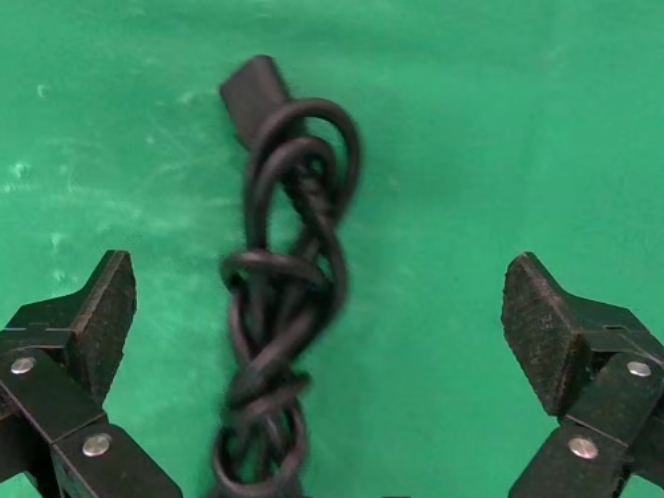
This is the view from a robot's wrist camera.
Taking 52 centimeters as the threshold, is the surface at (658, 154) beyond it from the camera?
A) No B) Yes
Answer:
A)
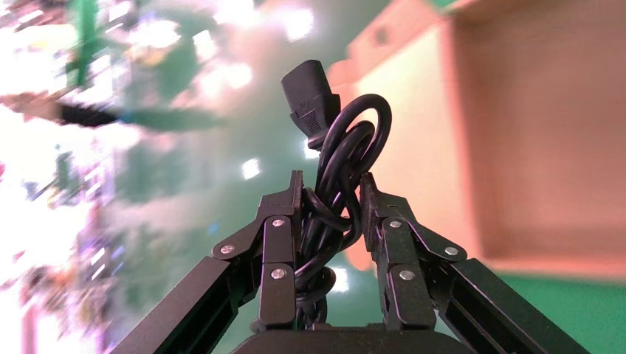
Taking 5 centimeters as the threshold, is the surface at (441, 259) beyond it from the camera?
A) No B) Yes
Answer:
B)
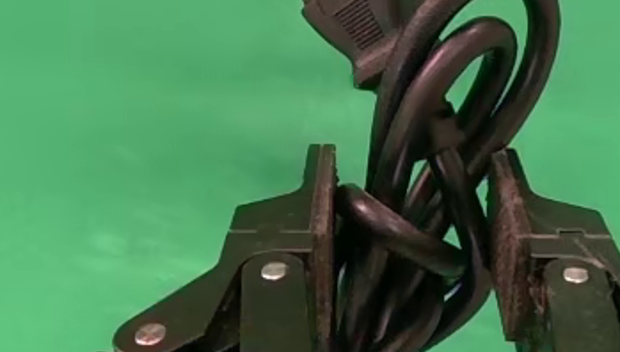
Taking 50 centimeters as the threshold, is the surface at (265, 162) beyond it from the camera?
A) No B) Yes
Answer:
A)
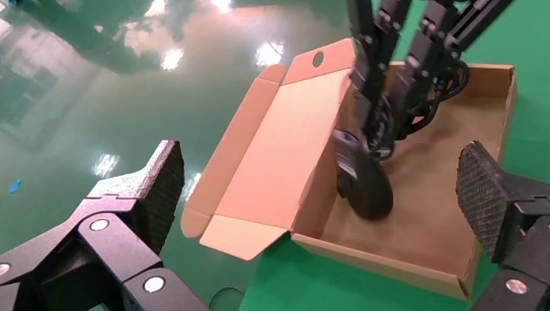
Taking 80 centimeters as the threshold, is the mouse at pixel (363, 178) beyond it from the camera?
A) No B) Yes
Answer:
A)
